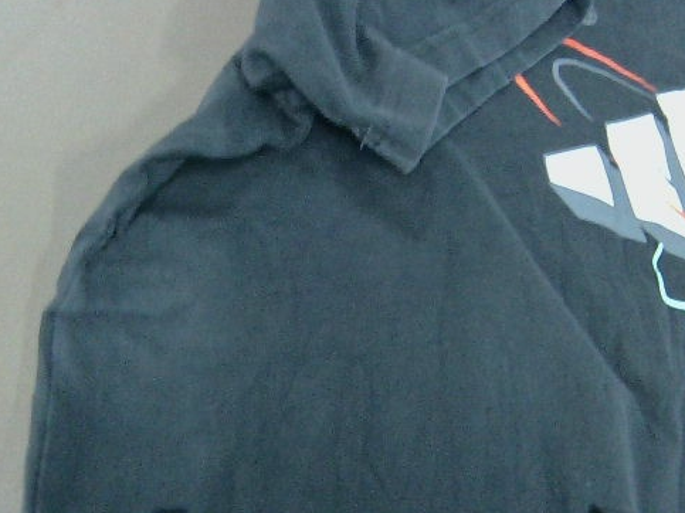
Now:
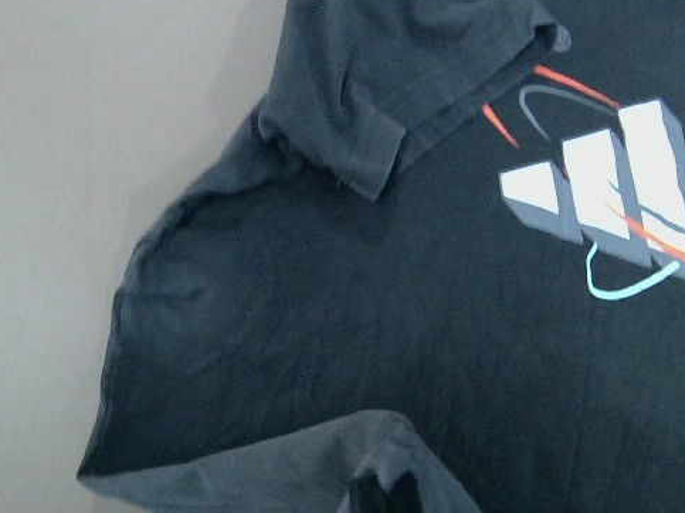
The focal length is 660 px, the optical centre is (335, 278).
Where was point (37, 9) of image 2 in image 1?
out of view
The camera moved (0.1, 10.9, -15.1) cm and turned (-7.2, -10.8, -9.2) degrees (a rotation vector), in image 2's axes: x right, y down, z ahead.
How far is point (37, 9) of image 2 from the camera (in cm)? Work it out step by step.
Match in image 1: out of view, so can't triangulate
Depth by eye ≈ 35.4 cm
